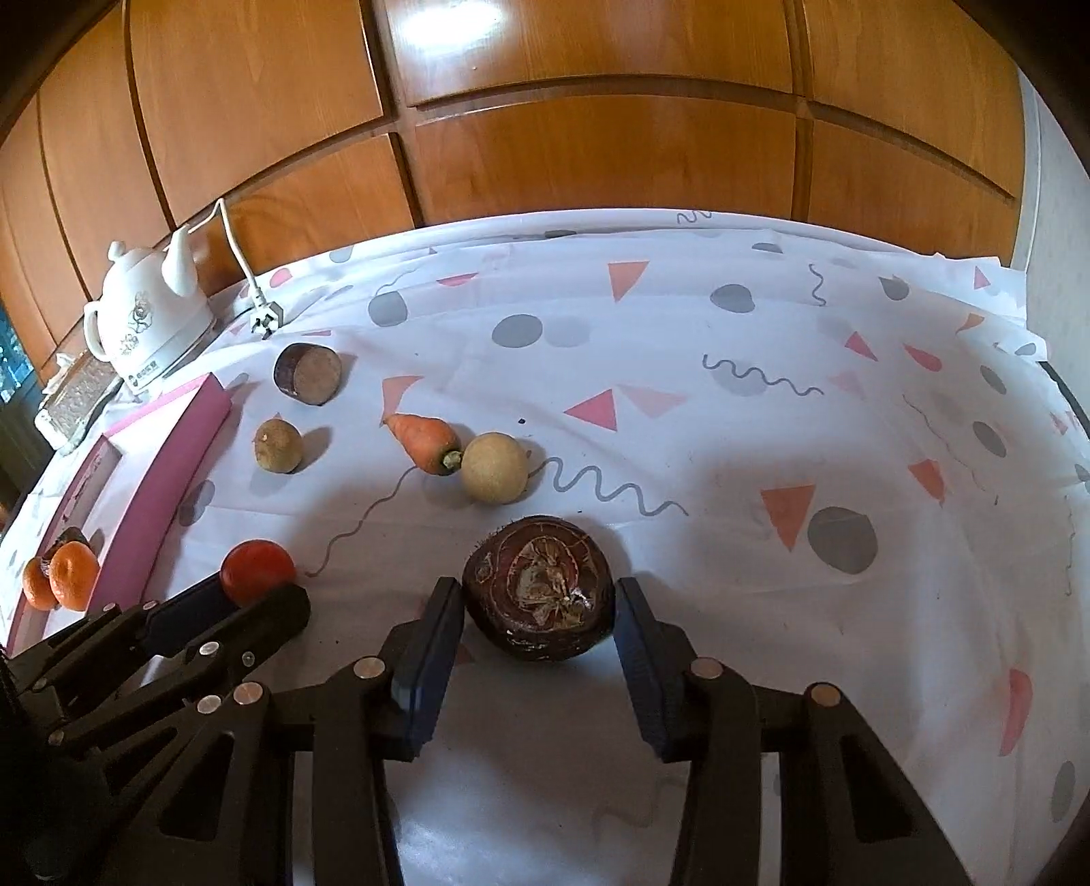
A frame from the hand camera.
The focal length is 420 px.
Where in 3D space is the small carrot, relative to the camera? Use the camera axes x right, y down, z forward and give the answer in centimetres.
(-4.2, -1.4, 16.5)
